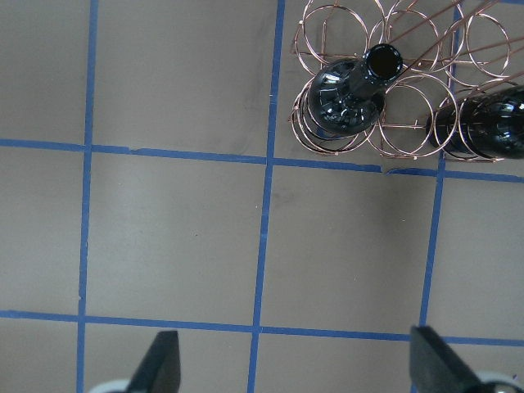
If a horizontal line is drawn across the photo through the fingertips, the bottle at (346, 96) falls above it.
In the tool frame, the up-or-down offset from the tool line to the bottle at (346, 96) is 0.13 m up.
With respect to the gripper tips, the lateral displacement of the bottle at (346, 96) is 0.06 m right.
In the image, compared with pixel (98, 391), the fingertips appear higher.
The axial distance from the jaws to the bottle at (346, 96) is 0.18 m.
